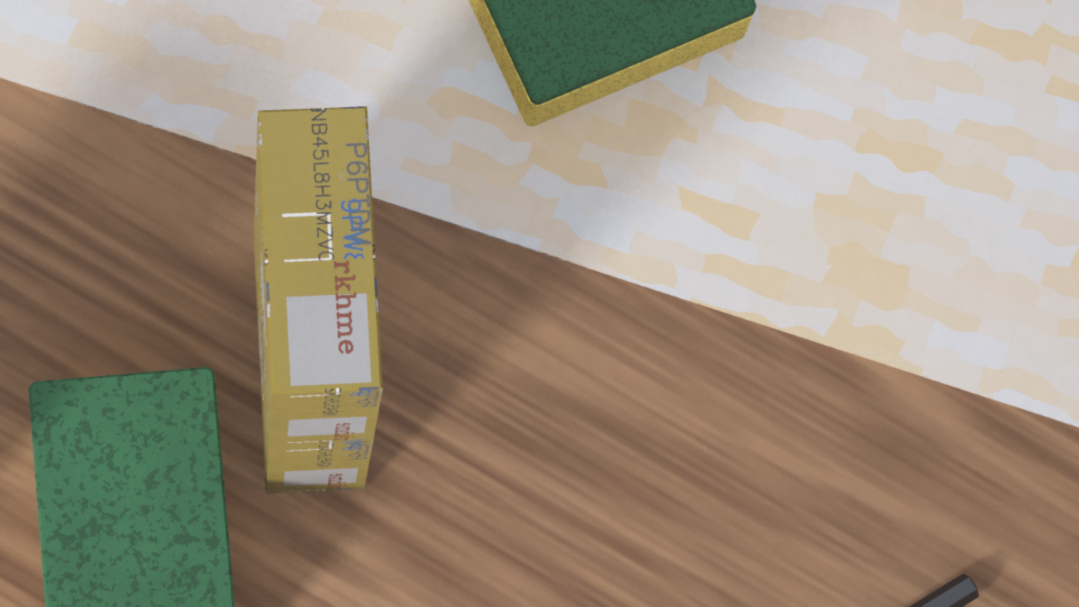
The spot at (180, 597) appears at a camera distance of 1.50 m.
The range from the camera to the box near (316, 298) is 1.38 m.
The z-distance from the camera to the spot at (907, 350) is 1.57 m.
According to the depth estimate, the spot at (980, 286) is 1.58 m from the camera.
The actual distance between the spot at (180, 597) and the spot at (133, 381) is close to 0.08 m.
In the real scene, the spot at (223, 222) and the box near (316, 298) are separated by 0.19 m, point to point.
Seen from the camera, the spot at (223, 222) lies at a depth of 1.57 m.
